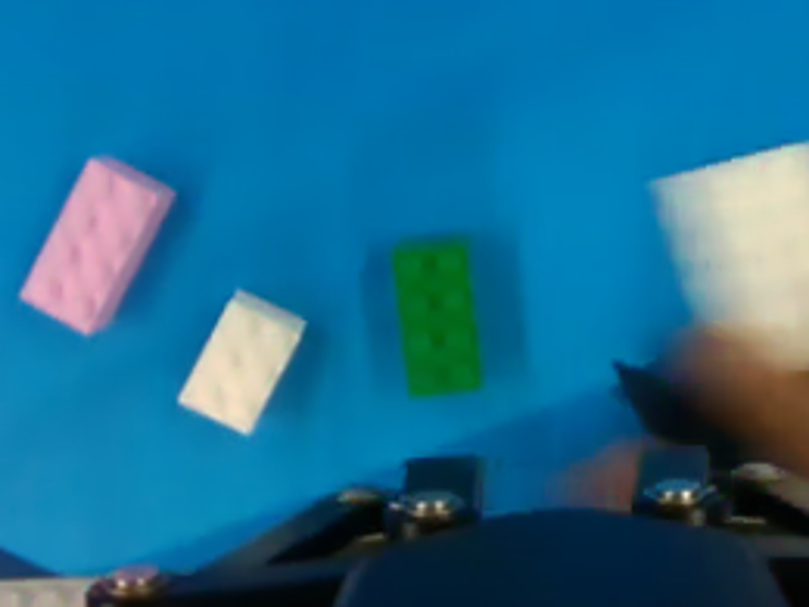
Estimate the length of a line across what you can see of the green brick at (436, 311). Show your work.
Physical size ~ 3.1 cm
Opposite edges: (429, 244), (445, 393)
Size in pixels = sqrt((445 - 429)**2 + (393 - 244)**2) = 150 px
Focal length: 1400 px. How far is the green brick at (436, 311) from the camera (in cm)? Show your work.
Distance = focal length * physical size / size in pixels = 1400 * 3.1 / 150 = 28.9 cm
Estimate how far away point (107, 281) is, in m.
0.287
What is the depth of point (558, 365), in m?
0.302
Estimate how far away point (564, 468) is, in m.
0.305
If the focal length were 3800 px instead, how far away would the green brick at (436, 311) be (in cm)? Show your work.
Distance = focal length * physical size / size in pixels = 3800 * 3.1 / 150 = 78.5 cm
